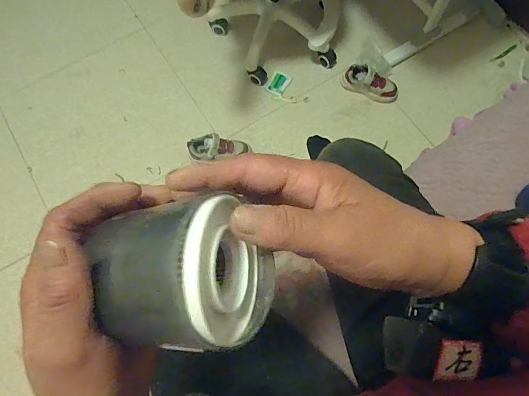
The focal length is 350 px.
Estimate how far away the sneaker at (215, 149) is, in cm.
116.7
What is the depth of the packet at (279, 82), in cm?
129.4
